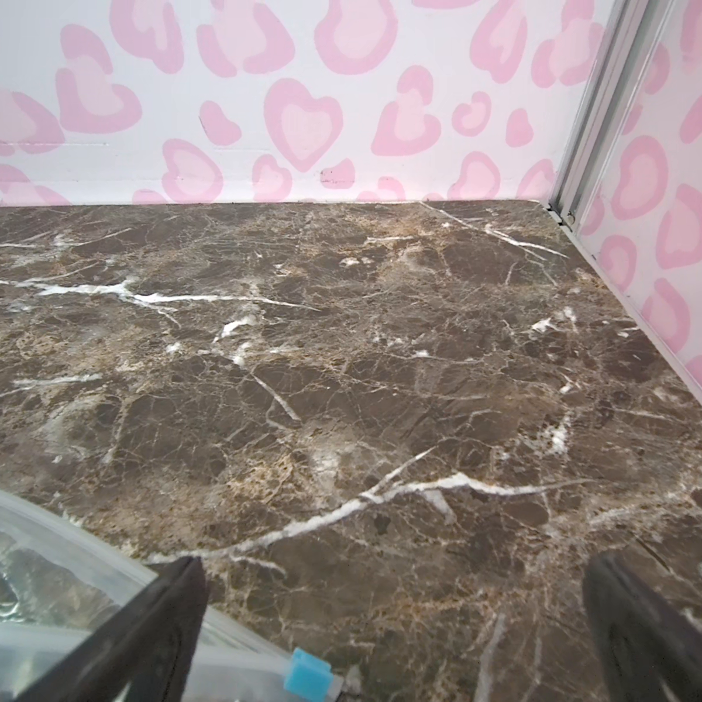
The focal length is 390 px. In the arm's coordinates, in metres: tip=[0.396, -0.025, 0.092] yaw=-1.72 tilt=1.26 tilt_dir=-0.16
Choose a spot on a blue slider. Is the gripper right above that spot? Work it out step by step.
Blue slider: pixel (312, 671)
Spot straight below the gripper: (380, 655)
Offset right in the image ≈ -0.024 m
Offset up in the image ≈ -0.007 m
Image right, in the arm's axes = (cos(yaw), sin(yaw)) = (cos(-1.72), sin(-1.72)) = (-0.149, -0.989)
Image up, in the arm's axes = (-sin(yaw), cos(yaw)) = (0.989, -0.149)
Move = offset right × image right + offset up × image up = -0.024 × (-0.149, -0.989) + (-0.007) × (0.989, -0.149) = (-0.003, 0.025) m
Target = tip + move = (0.396, -0.025) + (-0.003, 0.025) = (0.393, 0.000) m
Distance to move = √((-0.003)² + 0.025²) = 0.025 m
Lined up (within 0.02 m)? 0.025 ≥ 0.02, so no
